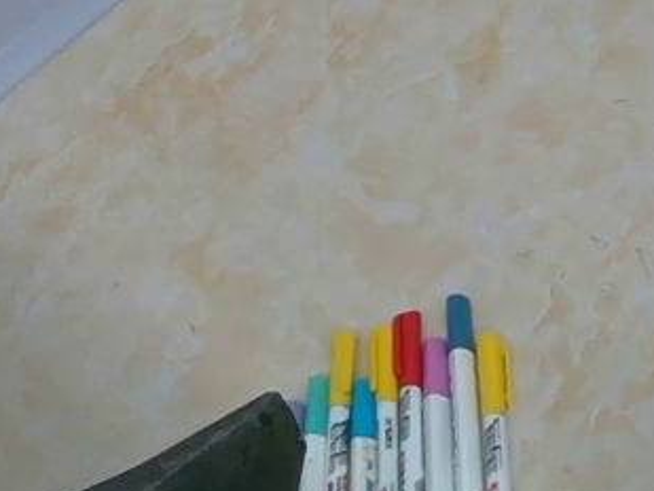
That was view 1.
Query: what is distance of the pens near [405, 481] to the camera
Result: About 0.405 metres
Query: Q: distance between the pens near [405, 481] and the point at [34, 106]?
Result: About 0.377 metres
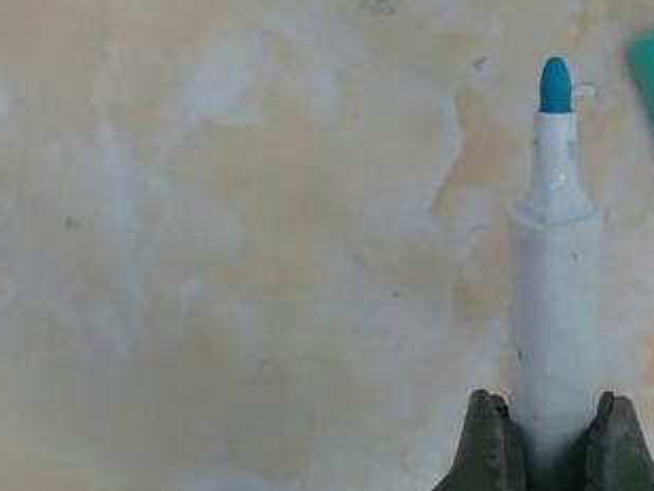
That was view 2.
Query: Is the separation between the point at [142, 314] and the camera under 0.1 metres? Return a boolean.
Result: False
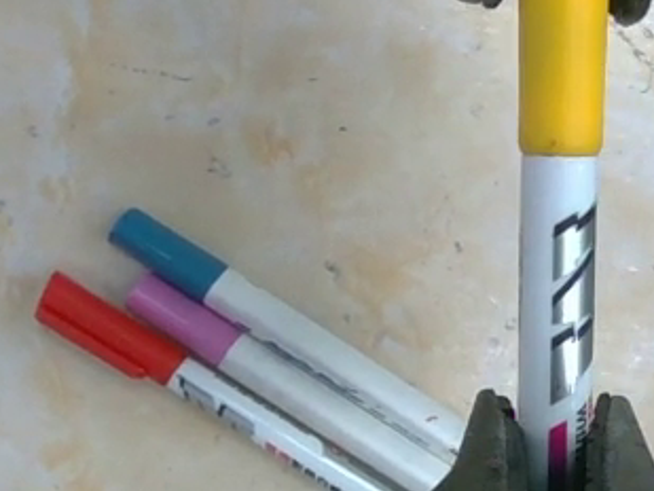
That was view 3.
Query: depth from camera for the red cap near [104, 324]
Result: About 0.267 metres
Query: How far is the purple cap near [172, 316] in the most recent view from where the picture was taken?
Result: About 0.267 metres
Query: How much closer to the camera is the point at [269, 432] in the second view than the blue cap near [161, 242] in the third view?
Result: 0.057 metres
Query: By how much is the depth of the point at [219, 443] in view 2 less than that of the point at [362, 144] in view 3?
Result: 0.063 metres
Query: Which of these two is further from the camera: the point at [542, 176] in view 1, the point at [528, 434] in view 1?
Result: The point at [542, 176] in view 1
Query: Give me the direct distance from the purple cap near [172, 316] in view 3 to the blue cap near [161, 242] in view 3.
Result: About 0.020 metres
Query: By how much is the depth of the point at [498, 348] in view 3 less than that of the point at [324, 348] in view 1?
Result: 0.193 metres
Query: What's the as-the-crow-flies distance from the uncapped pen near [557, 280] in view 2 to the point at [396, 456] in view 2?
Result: About 0.103 metres
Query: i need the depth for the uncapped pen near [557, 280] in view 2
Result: About 0.112 metres
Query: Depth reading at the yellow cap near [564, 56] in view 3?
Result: About 0.109 metres
